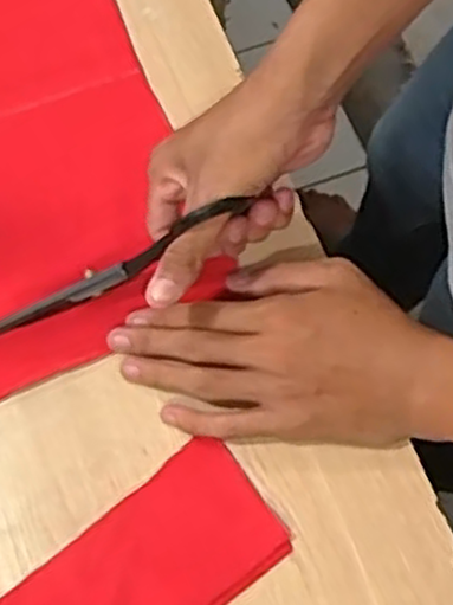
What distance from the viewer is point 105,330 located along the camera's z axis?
1.792ft

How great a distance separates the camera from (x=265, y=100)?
1.481 ft

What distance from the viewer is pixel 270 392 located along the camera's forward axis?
1.671ft

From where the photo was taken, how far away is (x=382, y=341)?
19.84 inches

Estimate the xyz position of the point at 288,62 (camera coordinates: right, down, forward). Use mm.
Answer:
(33, -127, 440)

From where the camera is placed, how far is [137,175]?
0.597 m

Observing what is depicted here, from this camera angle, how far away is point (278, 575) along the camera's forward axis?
0.519 m

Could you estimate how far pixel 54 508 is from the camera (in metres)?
0.524

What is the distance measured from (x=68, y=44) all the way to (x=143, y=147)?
10.3 centimetres

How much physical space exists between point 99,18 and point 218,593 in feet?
1.332

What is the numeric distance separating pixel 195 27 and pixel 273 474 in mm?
323

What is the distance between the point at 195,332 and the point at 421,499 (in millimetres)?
164

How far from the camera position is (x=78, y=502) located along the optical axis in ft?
1.721

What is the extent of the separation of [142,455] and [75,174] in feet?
0.642

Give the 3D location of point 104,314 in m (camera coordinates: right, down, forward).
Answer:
(-0.077, 0.006, 0.546)

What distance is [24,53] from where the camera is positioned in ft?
2.021

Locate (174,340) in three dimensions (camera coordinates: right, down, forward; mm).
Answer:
(-32, 21, 533)
